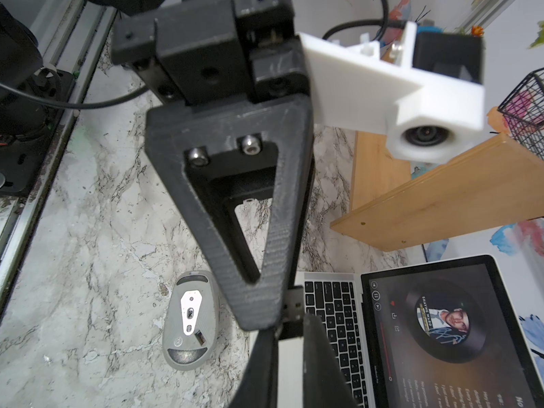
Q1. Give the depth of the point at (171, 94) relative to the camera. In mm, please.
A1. 91

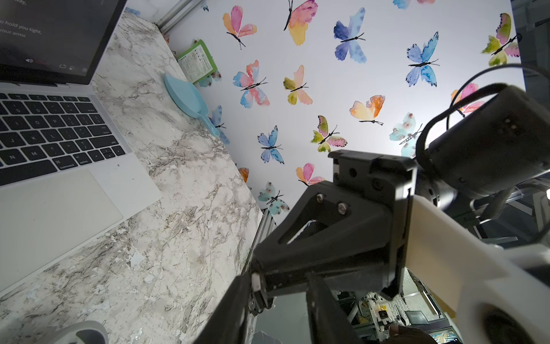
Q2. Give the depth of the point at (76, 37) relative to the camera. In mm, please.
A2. 266

